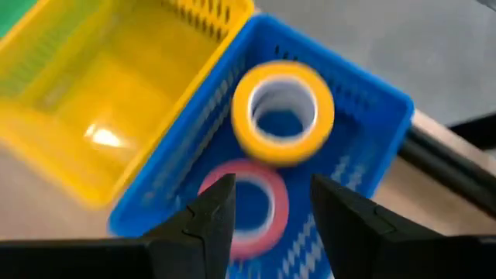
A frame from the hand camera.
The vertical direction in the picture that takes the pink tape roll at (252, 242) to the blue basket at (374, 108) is up.
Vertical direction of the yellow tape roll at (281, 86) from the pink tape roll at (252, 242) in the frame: up
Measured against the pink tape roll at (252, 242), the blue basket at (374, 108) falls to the right in the image.
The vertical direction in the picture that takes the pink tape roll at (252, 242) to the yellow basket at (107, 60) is up.
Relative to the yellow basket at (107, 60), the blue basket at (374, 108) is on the right in the image.
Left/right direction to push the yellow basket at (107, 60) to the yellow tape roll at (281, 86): right.
